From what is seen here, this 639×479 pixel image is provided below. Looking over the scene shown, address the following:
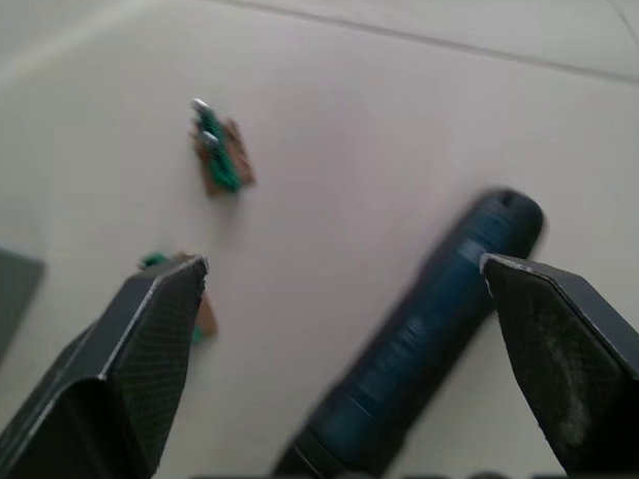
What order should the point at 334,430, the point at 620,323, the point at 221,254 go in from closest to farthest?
the point at 620,323 < the point at 334,430 < the point at 221,254

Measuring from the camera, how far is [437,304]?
0.154m

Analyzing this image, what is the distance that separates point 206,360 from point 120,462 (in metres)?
0.121

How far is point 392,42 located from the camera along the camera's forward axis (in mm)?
224

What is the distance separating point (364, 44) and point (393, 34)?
17 mm

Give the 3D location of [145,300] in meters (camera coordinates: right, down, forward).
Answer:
(-0.030, 0.011, 0.070)

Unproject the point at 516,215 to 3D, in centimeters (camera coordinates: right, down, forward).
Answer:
(8.0, -1.0, 16.5)

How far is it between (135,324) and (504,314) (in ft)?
0.257

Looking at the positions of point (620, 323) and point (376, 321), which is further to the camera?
point (376, 321)

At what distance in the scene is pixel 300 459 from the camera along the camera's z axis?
0.488 feet

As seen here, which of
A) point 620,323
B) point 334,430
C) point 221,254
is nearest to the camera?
point 620,323

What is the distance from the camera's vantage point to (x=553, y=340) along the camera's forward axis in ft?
0.239

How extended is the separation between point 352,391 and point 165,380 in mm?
92

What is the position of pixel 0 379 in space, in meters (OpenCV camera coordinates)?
(-0.162, 0.071, 0.202)

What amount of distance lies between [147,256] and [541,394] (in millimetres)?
186

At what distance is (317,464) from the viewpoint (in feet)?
0.476

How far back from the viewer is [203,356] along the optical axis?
18.4 centimetres

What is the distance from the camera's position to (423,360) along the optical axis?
0.489 ft

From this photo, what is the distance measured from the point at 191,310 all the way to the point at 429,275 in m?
0.102

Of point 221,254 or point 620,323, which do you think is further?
point 221,254

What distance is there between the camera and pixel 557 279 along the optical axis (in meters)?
0.075

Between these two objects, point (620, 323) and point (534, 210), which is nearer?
point (620, 323)

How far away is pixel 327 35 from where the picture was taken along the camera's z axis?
0.756 feet
